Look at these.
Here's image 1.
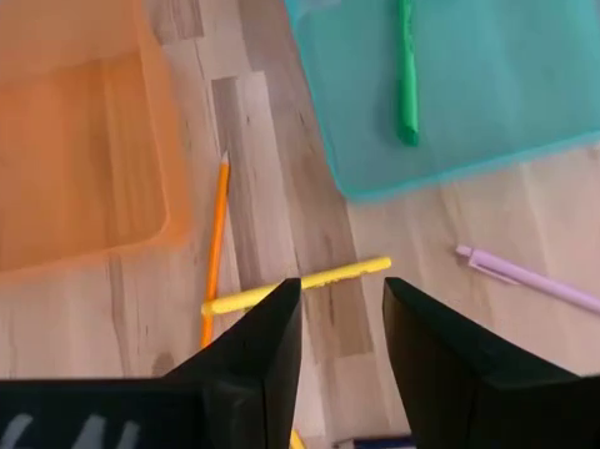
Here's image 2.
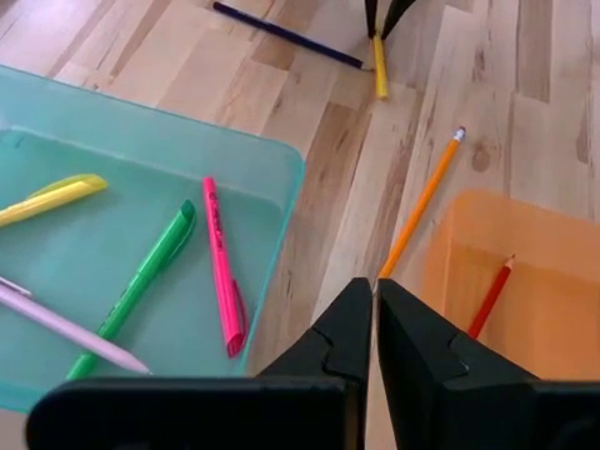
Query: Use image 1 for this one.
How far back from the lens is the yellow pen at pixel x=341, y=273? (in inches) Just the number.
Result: 11.3
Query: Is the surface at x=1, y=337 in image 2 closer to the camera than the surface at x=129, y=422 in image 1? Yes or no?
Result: No
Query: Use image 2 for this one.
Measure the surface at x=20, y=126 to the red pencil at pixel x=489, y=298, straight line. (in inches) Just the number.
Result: 15.3
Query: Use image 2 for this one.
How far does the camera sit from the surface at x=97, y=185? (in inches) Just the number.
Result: 12.5
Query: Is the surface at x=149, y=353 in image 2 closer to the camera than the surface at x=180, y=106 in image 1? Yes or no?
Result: Yes
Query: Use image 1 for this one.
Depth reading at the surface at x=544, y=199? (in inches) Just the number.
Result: 11.7
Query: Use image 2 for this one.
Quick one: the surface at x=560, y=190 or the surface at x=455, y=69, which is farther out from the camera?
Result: surface at x=455, y=69
